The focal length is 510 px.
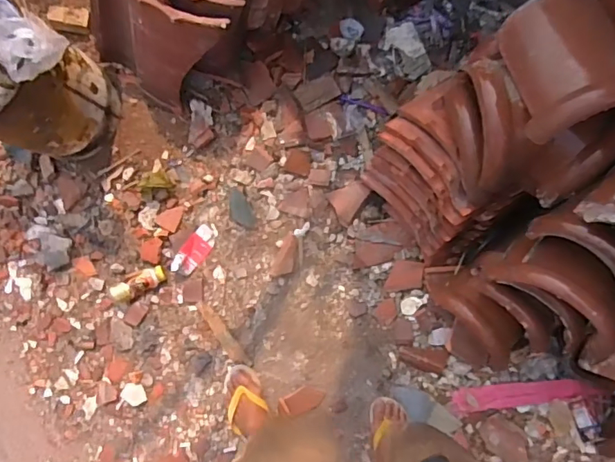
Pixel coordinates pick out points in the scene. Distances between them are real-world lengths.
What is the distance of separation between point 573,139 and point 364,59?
23.88 inches

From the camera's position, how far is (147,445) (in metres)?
1.208

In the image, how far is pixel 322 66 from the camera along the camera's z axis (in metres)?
1.289

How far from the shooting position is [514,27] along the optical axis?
871mm

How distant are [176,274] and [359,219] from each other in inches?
18.14

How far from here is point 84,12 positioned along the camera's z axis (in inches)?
49.52

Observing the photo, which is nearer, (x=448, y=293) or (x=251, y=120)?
(x=448, y=293)

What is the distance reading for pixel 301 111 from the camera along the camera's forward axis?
4.173 ft

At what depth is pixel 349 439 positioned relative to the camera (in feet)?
3.781

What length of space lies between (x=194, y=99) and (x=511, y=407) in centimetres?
105.9

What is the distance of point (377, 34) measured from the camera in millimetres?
1327

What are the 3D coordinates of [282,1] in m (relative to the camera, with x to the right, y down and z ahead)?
(-0.053, -0.511, 1.189)

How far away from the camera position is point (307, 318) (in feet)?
3.974

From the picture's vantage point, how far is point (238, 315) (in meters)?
1.235

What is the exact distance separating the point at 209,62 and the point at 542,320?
95.0 centimetres

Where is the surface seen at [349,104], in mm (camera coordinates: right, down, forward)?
(107, -309, 1284)

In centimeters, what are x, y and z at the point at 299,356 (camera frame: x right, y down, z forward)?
(-1.6, 30.4, 120.1)

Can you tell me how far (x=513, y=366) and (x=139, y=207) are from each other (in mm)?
986

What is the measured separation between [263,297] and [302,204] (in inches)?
9.69

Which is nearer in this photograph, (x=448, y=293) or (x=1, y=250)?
(x=448, y=293)
